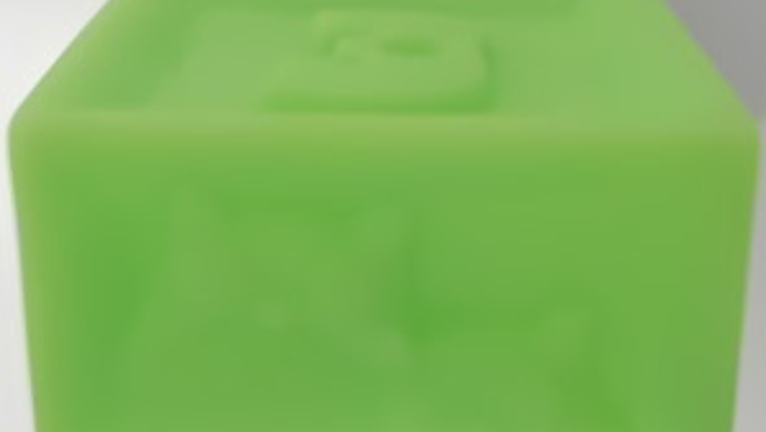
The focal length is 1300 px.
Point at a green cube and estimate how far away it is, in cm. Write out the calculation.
Pixel: (386, 235)
Edges: (29, 321), (739, 321)
Span in pixels = 739 − 29 = 710 px
True span ≈ 5.4 cm
Distance = focal length × true span ÷ span in pixels = 1300 × 5.4 ÷ 710 = 9.9 cm
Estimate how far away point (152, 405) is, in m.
0.10
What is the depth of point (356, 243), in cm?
9.7
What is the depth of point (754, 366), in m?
0.22
